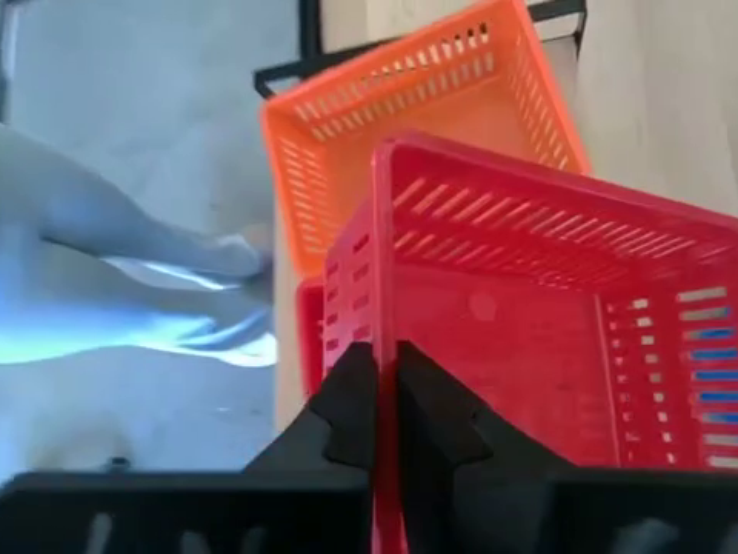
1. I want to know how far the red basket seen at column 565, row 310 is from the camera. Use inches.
8.4
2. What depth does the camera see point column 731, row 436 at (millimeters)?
192
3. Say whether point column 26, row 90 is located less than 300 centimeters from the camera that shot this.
yes
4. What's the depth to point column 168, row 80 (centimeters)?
153.9
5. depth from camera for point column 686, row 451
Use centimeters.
20.2
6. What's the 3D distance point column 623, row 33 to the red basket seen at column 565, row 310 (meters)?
0.332
